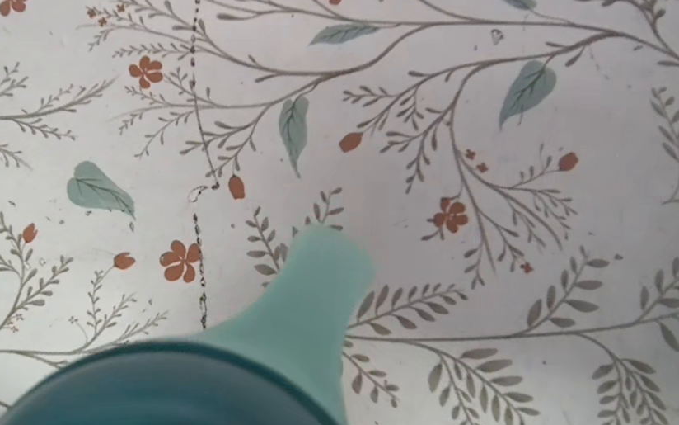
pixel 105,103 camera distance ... 22.8 centimetres.
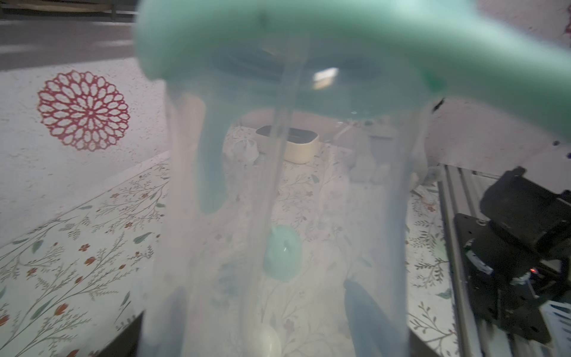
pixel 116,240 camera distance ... 38.2 centimetres.
